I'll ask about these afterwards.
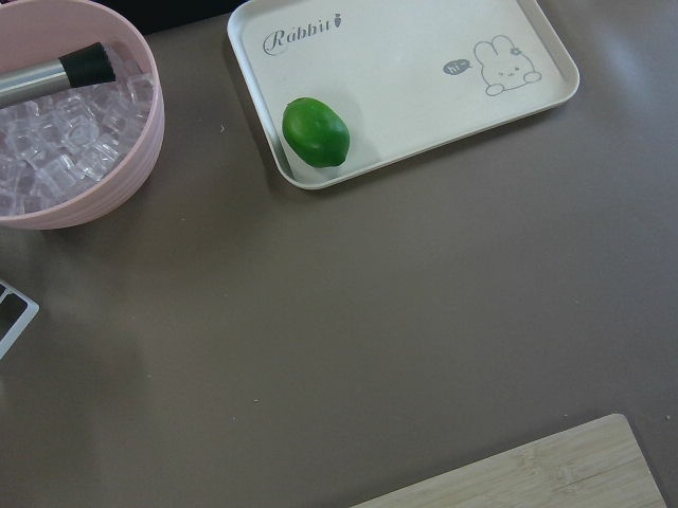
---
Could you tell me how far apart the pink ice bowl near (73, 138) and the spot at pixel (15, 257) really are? approximately 130 millimetres
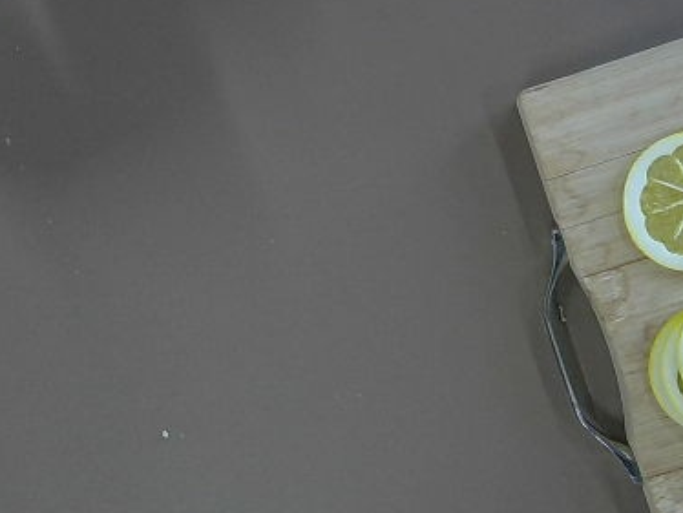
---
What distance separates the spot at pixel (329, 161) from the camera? approximately 382 millimetres
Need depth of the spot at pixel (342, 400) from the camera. approximately 386 millimetres
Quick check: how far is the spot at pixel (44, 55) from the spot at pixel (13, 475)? approximately 192 millimetres
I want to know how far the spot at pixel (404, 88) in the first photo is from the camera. approximately 485 millimetres
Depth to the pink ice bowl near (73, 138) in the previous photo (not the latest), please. approximately 393 millimetres
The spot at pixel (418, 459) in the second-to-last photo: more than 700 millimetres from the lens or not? no
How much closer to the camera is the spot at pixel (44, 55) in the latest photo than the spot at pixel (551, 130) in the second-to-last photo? 73 millimetres
